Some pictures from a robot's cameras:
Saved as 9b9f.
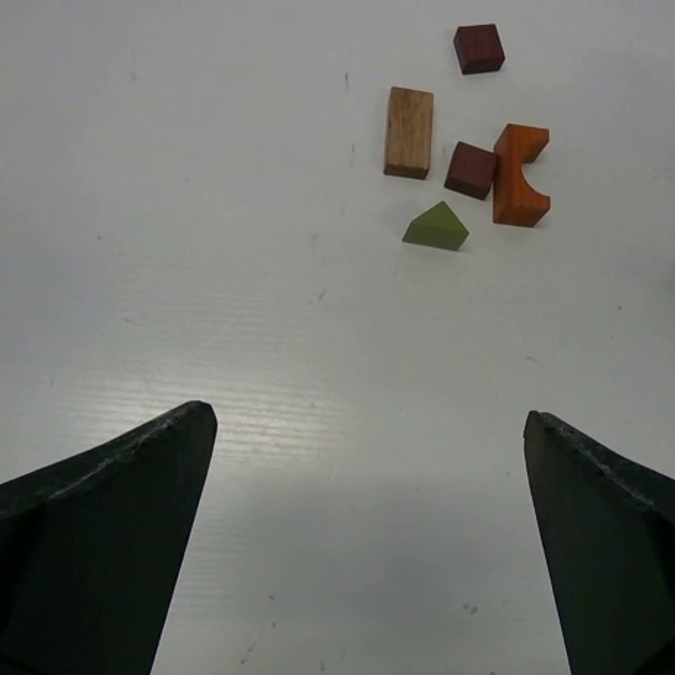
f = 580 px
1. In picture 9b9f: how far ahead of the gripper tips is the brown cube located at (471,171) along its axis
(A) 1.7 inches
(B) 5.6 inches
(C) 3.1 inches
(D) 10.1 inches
(D) 10.1 inches
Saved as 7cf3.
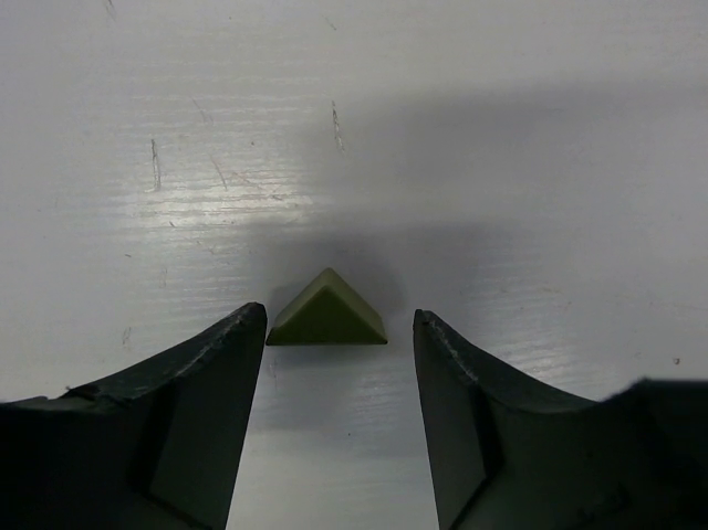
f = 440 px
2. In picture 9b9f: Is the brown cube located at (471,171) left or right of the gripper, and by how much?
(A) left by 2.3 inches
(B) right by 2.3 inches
(B) right by 2.3 inches
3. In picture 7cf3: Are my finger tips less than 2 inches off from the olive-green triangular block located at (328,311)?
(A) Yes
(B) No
(A) Yes
